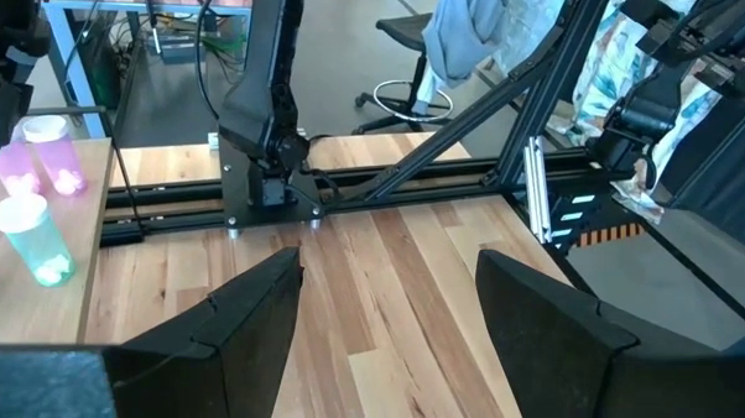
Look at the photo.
How far away from the fingertips is the white cap at (17, 214)?
[1] 24.4 centimeters [2] 7.1 centimeters [3] 13.1 centimeters
[1] 24.4 centimeters
